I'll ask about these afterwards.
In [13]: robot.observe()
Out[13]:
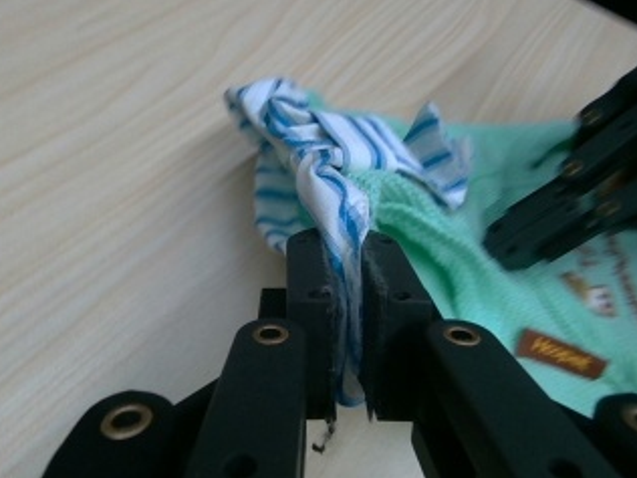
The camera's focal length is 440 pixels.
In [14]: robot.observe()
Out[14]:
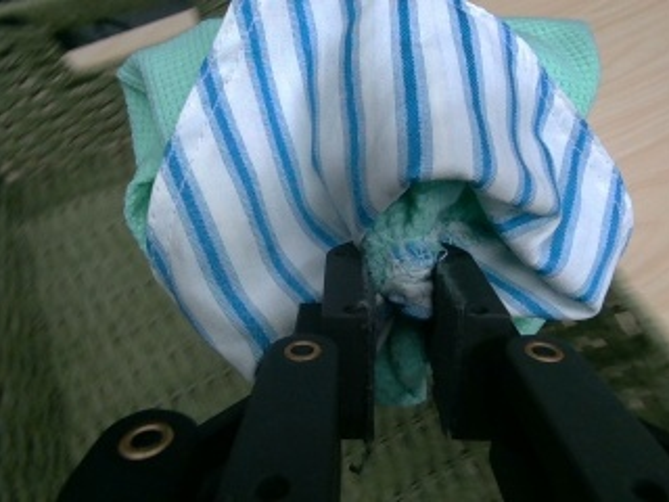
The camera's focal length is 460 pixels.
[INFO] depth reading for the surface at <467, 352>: 3.0in
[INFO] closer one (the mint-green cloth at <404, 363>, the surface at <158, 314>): the mint-green cloth at <404, 363>
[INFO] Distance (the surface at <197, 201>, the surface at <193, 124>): 0.6in
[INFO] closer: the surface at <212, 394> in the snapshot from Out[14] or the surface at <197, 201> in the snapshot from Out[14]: the surface at <197, 201> in the snapshot from Out[14]
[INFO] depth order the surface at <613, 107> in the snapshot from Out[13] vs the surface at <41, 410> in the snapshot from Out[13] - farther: the surface at <613, 107> in the snapshot from Out[13]
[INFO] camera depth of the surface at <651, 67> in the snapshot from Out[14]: 13.9in
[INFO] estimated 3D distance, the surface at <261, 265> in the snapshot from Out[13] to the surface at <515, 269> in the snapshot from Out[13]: 4.2in
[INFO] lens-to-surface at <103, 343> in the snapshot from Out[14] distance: 11.0in
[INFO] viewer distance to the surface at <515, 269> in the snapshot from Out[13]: 7.3in
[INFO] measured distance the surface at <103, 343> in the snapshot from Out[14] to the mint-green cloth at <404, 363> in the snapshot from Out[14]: 9.5in
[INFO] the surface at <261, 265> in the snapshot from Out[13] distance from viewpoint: 7.2in
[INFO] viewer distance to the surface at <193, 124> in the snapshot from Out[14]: 3.6in
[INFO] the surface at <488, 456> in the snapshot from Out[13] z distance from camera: 2.0in
